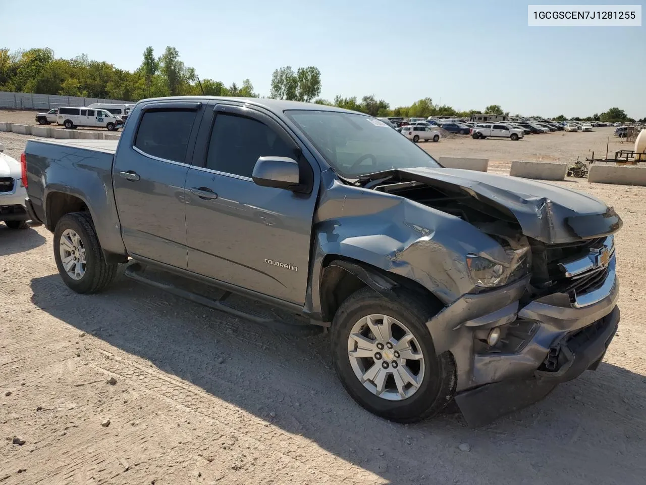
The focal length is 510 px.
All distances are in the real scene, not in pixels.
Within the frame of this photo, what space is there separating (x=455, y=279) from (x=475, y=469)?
1036mm

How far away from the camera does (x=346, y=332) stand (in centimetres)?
326

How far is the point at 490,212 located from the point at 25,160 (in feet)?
16.2

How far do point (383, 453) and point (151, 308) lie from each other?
2.88m

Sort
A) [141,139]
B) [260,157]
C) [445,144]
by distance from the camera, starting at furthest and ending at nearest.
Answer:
[445,144] > [141,139] > [260,157]

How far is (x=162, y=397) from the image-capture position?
337 cm

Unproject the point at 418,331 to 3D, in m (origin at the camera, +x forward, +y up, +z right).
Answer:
(2.92, -0.51, 0.55)

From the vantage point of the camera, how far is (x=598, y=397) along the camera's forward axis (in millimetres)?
3492

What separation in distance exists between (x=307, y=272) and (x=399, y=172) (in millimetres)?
914

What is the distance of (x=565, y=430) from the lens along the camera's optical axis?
3.13m

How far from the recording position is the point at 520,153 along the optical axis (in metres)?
33.5

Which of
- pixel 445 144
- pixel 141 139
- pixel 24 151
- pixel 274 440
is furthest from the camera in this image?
pixel 445 144

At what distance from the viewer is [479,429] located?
315 cm

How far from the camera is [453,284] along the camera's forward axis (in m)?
2.80

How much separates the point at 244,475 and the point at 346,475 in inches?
21.2

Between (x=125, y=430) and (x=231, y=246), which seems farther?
(x=231, y=246)

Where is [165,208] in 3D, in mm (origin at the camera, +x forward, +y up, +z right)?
(4230, 280, -1309)

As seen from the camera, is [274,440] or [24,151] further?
[24,151]

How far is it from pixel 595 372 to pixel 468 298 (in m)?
1.77

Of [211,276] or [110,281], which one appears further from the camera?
[110,281]

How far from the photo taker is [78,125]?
39500 mm

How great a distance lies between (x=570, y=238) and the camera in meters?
2.88

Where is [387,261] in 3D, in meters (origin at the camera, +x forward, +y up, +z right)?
(3.00, -0.11, 0.38)
